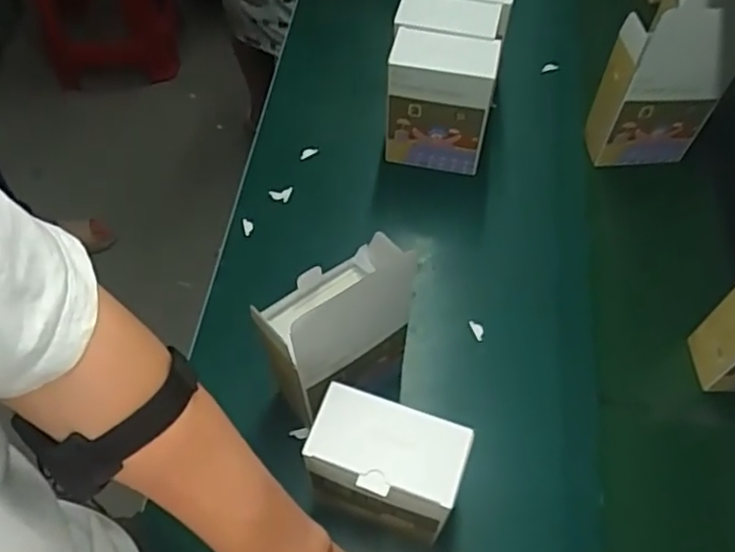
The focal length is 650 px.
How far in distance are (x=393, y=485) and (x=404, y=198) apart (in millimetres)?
434

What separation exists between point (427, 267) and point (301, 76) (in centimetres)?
45.1

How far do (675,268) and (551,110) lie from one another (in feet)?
0.883

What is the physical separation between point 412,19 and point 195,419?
0.563 metres

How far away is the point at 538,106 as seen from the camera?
0.887m

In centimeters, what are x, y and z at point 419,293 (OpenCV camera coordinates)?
(6.1, 2.0, 75.7)

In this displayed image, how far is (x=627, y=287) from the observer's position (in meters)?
0.883

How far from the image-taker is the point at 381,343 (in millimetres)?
596

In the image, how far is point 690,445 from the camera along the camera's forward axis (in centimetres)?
67.1

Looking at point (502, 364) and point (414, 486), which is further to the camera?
point (502, 364)

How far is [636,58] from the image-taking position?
75.7cm

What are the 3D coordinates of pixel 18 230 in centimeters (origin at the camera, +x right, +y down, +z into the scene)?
(-16.4, -2.1, 30.6)

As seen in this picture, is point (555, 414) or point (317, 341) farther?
point (555, 414)

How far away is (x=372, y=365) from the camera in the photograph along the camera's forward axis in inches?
24.68

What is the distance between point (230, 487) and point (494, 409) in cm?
37.1

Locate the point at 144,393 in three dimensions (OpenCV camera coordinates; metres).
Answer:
(-0.122, 0.064, 0.358)

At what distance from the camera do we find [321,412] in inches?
20.15

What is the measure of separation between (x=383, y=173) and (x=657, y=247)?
0.384 m

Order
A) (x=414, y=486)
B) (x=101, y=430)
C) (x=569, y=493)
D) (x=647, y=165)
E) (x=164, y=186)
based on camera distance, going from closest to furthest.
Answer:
(x=101, y=430) < (x=414, y=486) < (x=569, y=493) < (x=647, y=165) < (x=164, y=186)

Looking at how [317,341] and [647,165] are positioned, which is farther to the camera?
[647,165]

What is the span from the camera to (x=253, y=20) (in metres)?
1.320

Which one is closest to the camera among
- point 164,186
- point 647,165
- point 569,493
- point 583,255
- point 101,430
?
point 101,430

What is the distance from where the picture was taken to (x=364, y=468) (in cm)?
49.2
